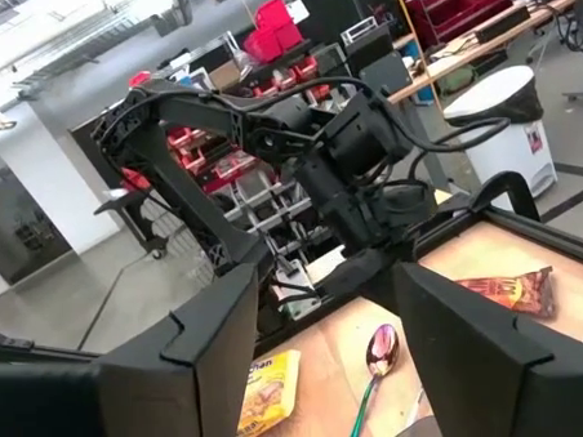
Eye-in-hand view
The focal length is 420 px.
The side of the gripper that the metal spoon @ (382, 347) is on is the right.
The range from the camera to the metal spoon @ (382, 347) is 492 millimeters.
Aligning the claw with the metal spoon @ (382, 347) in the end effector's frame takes 103 millimeters right and 272 millimeters down.
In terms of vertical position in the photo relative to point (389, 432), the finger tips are further up.
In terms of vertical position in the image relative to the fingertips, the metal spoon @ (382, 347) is further down.
